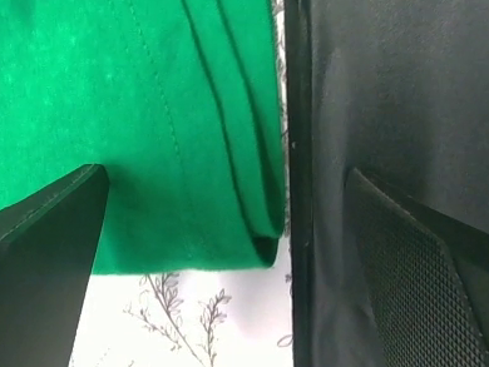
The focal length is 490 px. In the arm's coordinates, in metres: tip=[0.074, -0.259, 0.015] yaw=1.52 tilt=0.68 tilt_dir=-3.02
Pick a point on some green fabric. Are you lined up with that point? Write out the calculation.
Green fabric: at (54, 4)
Where the gripper would land, going straight down: (222, 177)
Error right in the picture ≈ -0.049 m
Error up in the picture ≈ 0.052 m
Picture right, in the arm's axes = (cos(yaw), sin(yaw)) = (cos(1.52), sin(1.52)) = (0.051, 0.999)
Picture up, in the arm's axes = (-sin(yaw), cos(yaw)) = (-0.999, 0.051)
Move = error right * picture right + error up * picture up = -0.049 * (0.051, 0.999) + 0.052 * (-0.999, 0.051) = (-0.054, -0.046) m
New position = tip + move = (0.074, -0.259) + (-0.054, -0.046) = (0.020, -0.305) m
Distance to move = sqrt((-0.054)^2 + (-0.046)^2) = 0.071 m
Lined up (within 0.02 m)? 0.071 >= 0.02, so no
